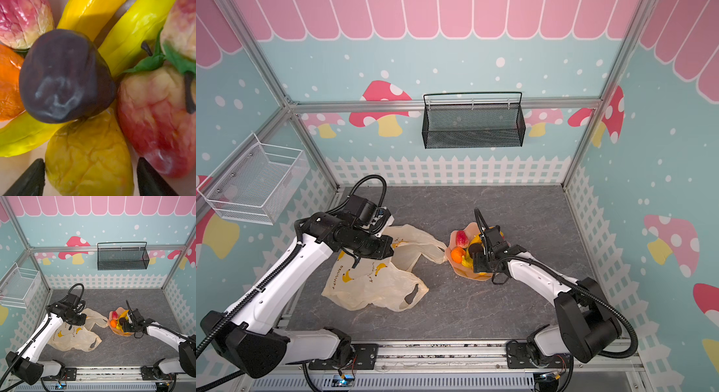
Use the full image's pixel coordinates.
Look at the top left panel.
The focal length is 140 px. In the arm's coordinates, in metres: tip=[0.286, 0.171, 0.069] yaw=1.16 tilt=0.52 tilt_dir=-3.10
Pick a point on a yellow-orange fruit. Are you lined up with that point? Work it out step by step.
Yellow-orange fruit: pixel (89, 142)
Where the gripper would land: (89, 167)
Offset right in the image ≈ 0.001 m
Offset up in the image ≈ 0.019 m
Image right, in the arm's axes = (cos(yaw), sin(yaw)) = (cos(1.16), sin(1.16)) = (0.399, 0.917)
Image up, in the arm's axes = (-sin(yaw), cos(yaw)) = (-0.917, 0.399)
Move = offset right × image right + offset up × image up = 0.001 × (0.399, 0.917) + 0.019 × (-0.917, 0.399) = (-0.017, 0.008) m
New position = tip + move = (0.286, 0.171) + (-0.017, 0.008) = (0.269, 0.179) m
Distance to move = √((-0.017)² + 0.008²) = 0.019 m
Lined up (within 0.02 m)? 0.019 < 0.02, so yes
